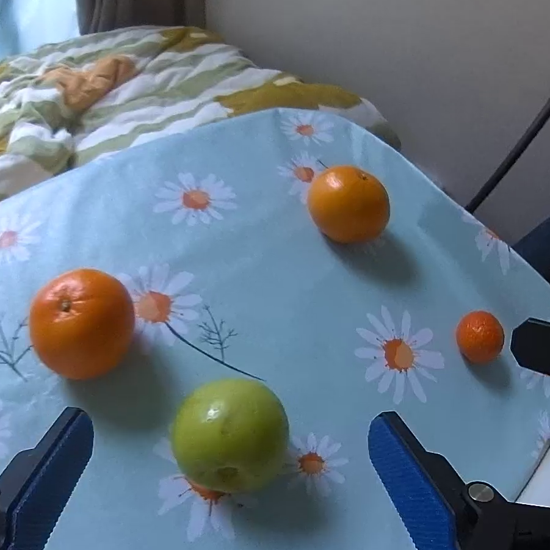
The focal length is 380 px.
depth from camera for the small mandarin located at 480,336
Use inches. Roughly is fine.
Maybe 8 inches.
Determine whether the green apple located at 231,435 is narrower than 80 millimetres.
yes
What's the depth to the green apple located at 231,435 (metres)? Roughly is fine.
0.14 metres or so.
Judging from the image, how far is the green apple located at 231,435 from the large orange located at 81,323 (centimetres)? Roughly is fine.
Somewhere around 9 centimetres.
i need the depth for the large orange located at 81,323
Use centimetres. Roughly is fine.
The depth is 17 centimetres.
